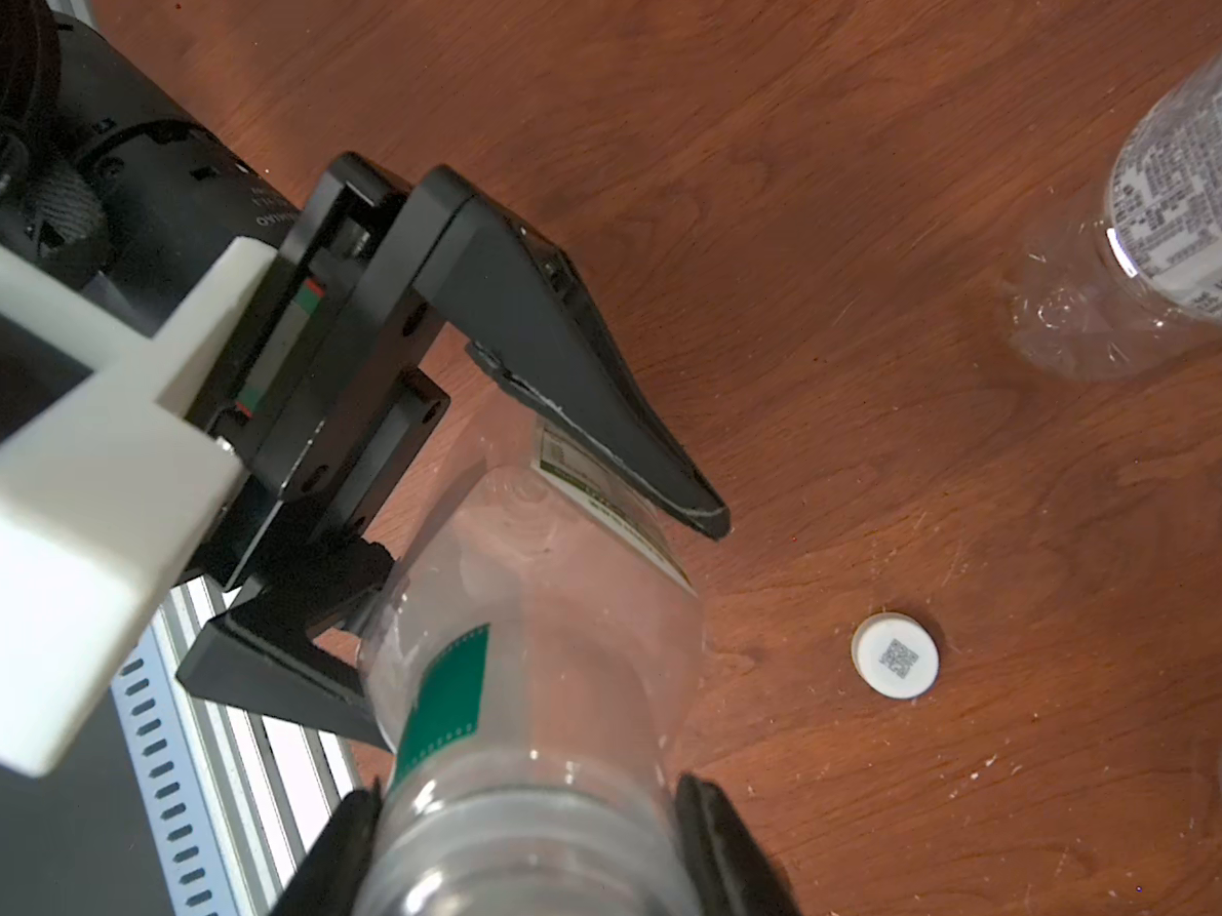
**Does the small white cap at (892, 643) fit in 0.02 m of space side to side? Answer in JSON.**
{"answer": false}

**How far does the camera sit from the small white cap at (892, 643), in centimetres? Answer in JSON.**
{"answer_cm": 28.3}

